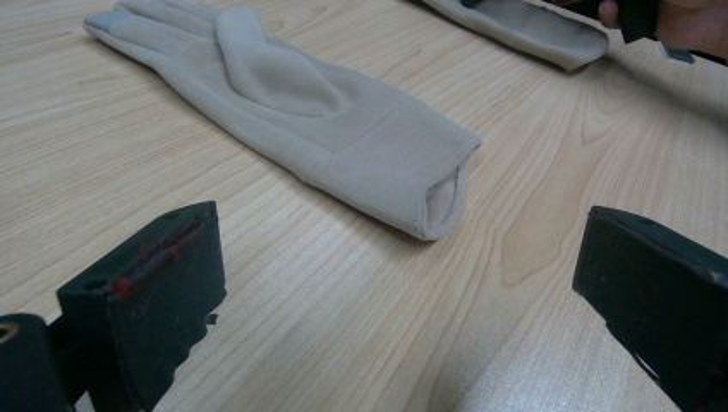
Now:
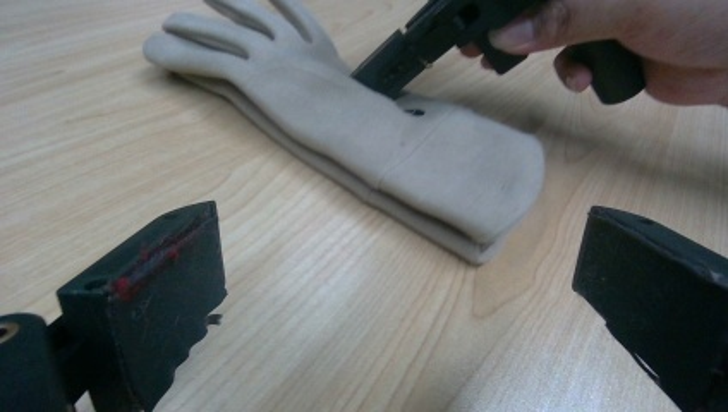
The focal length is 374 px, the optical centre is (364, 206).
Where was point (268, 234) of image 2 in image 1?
[295, 200]
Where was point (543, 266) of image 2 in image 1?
[567, 239]
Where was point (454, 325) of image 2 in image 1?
[485, 292]
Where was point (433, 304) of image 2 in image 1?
[464, 272]
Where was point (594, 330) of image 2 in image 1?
hidden
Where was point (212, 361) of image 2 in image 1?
[247, 321]
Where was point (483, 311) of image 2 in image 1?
[512, 279]
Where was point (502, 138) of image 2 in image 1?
moved
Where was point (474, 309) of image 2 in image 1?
[504, 278]
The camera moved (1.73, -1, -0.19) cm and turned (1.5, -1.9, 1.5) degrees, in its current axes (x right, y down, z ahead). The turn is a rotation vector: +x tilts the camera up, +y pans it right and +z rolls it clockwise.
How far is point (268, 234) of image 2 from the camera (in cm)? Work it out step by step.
Same point in image 1: (295, 200)
Lens distortion: small
Corrected for the turn = (295, 200) rotated by (-1.5, 1.9, -1.5) degrees = (308, 211)
Disparity in x = 308 − 268 = 40 px
Pixels from centre = 308 − 364 = -56 px
Depth = (focal length × move right − pixels from centre × move ahead) ÷ disparity = (374 × 1.73 − (-56) × (-0.19)) ÷ 40 = (647.02 − 10.64) ÷ 40 = 636.38 ÷ 40 = 15.9 cm
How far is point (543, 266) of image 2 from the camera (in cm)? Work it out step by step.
Same point in image 1: (567, 239)
Lens distortion: small
Corrected for the turn = (567, 239) rotated by (-1.5, 1.9, -1.5) degrees = (585, 244)
Disparity in x = 585 − 543 = 42 px
Pixels from centre = 585 − 364 = 221 px
Depth = (focal length × move right − pixels from centre × move ahead) ÷ disparity = (374 × 1.73 − 221 × (-0.19)) ÷ 42 = (647.02 − (-41.99)) ÷ 42 = 689.01 ÷ 42 = 16.4 cm
